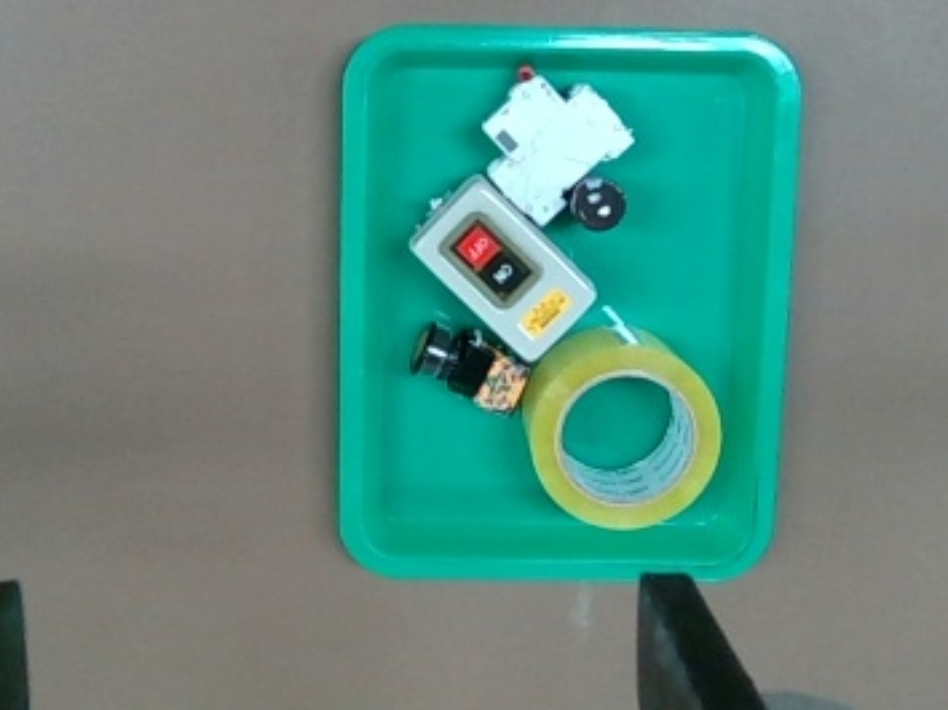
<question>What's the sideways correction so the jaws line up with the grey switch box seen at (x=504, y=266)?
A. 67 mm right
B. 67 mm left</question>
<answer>A.</answer>
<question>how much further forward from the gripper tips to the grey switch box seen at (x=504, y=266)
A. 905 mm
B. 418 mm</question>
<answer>B.</answer>
